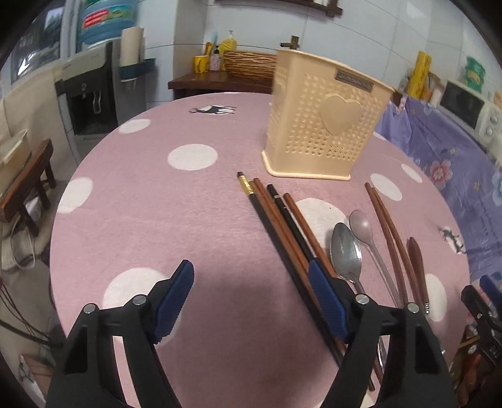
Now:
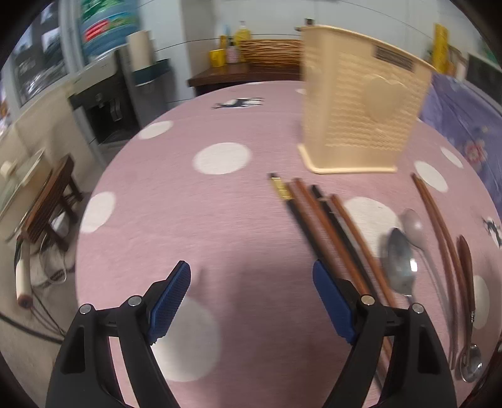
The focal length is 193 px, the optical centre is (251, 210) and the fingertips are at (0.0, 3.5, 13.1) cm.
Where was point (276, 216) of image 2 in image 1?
[234, 208]
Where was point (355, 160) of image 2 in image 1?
[311, 166]
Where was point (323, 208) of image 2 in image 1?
[276, 204]
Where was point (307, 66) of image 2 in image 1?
[276, 83]
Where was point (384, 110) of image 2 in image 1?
[340, 124]
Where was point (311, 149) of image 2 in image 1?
[270, 155]
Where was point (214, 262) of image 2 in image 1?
[178, 242]
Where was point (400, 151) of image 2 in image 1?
[353, 161]
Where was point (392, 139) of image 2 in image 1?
[347, 151]
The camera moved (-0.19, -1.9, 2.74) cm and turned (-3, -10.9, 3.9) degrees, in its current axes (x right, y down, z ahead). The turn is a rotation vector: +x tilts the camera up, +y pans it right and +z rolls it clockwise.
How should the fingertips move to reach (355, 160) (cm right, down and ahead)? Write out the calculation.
Same point in image 1: (311, 166)
Lens distortion: too large to triangulate
Depth by eye ≈ 19.2 cm
Right of the camera ≈ 11.9 cm
Down from the camera ≈ -5.8 cm
From the fingertips = (right, down, depth) - fingertips = (11.9, -5.8, 19.2) - (0.0, 3.5, 13.1) = (11.9, -9.3, 6.1) cm
Would closing now pinch that exact spot? no
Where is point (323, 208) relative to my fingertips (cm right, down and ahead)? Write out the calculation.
Same point in image 1: (276, 204)
Lens distortion: small
Without the rotation = (276, 204) rotated by (3, 10.9, -3.9) degrees = (314, 190)
Parallax in y = 190 - 208 = -18 px
Pixels from centre = 190 - 210 = -20 px
Depth = (focal length * move down - pixels from centre * move ahead) / parallax = (193 * (-1.9) - (-20) * 2.74) / (-18) = (-366.7 - (-54.8)) / (-18) = -311.9 / (-18) = 17.3 cm
Right of the camera ≈ 6.7 cm
Down from the camera ≈ -0.2 cm
From the fingertips = (right, down, depth) - fingertips = (6.7, -0.2, 17.3) - (0.0, 3.5, 13.1) = (6.7, -3.7, 4.2) cm
Would closing now pinch that exact spot? no
